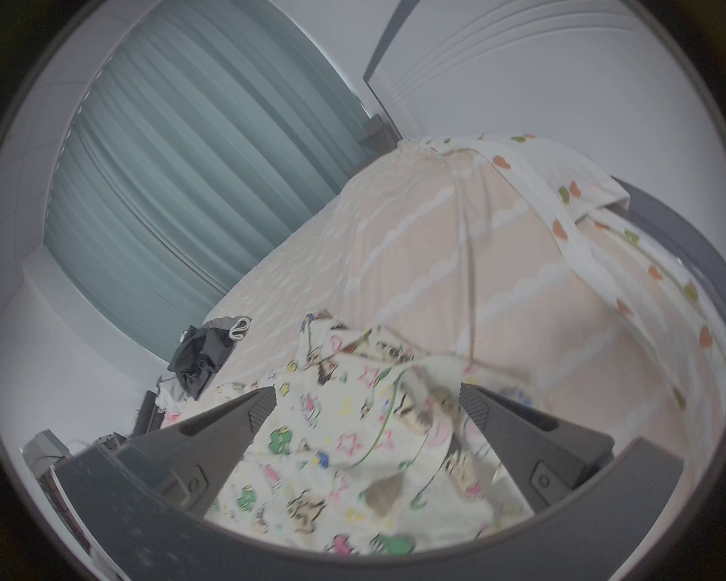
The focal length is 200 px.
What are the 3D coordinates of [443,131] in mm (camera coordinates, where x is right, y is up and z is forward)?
(268, 523, 504)

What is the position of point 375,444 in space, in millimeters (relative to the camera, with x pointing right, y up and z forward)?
(13, -146, 157)

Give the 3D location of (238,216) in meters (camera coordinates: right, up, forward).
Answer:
(-0.911, 0.542, 1.242)

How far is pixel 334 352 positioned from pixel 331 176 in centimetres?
140.1

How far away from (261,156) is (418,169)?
1.273 meters

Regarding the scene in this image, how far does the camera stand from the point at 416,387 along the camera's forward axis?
0.491ft

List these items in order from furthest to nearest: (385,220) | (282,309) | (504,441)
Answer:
(282,309)
(385,220)
(504,441)

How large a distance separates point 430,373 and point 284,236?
150.4cm

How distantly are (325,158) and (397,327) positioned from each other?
4.682ft

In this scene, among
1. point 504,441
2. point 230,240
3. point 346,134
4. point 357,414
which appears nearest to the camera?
point 504,441

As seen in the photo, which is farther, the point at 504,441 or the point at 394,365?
the point at 394,365

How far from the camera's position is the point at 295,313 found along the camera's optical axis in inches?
17.61

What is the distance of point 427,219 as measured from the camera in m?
0.217

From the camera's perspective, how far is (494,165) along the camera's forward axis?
0.592 feet

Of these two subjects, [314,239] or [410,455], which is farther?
[314,239]

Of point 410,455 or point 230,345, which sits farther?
point 230,345

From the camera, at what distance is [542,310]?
5.38 inches

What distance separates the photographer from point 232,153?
996 millimetres

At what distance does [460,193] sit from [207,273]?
6.134 ft

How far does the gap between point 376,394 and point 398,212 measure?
0.725 feet

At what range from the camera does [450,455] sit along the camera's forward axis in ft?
0.391

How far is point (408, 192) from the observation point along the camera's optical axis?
25.9 cm

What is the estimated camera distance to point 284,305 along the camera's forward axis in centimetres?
52.6
